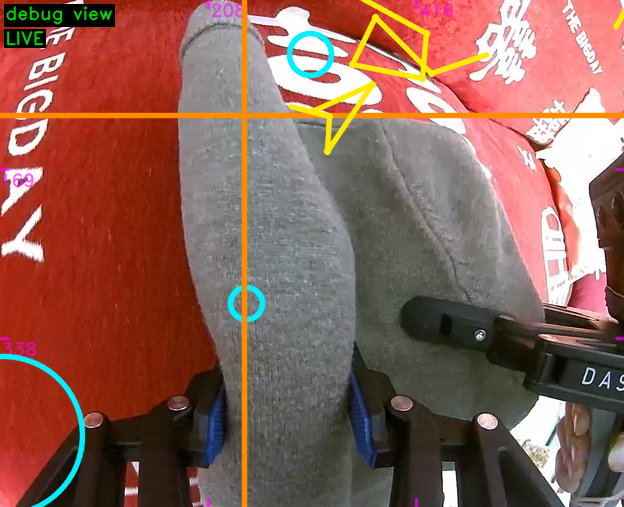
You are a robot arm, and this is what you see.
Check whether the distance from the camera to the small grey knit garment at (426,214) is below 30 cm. Yes.
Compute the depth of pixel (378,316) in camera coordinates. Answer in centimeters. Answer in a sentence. It's roughly 14.4 cm from the lens.
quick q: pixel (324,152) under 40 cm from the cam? Yes.
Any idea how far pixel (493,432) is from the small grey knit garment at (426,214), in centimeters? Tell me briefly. Around 12.4 cm, point to point.
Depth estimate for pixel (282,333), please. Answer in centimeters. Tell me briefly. Estimated at 8.9 cm.
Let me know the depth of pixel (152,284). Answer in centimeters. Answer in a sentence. Its depth is about 14.6 cm.
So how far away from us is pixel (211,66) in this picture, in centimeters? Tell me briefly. Roughly 11.1 cm from the viewpoint.
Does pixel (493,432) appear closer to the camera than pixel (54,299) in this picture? Yes.
